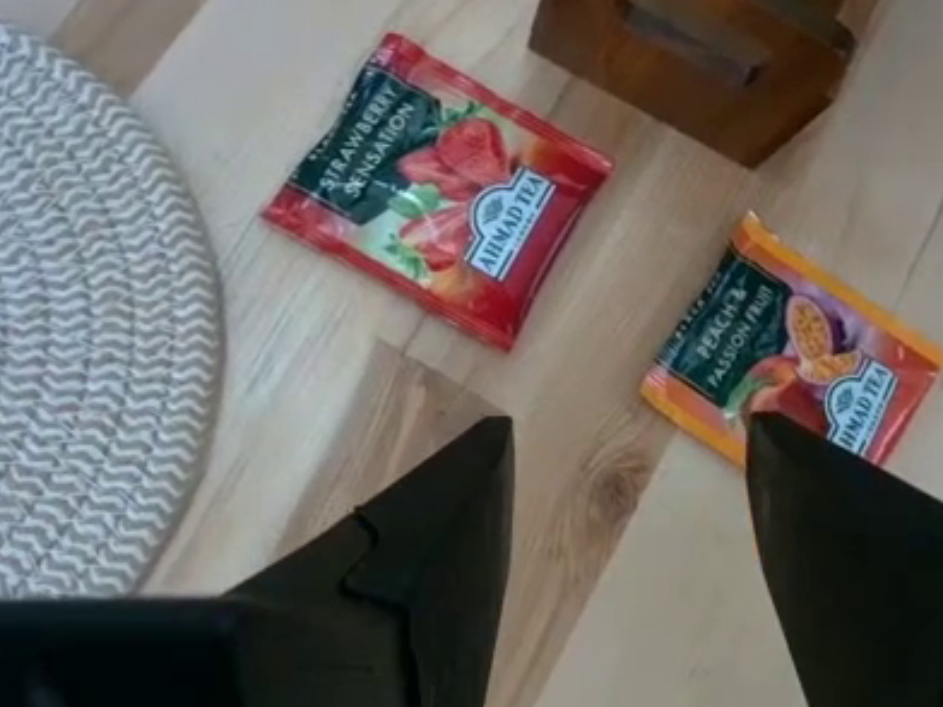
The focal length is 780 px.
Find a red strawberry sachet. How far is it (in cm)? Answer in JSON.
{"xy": [441, 188], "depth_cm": 21.5}
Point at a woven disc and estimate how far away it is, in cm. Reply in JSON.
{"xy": [8, 284], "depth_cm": 18.8}
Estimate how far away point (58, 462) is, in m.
0.183
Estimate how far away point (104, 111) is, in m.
0.200
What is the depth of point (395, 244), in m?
0.211
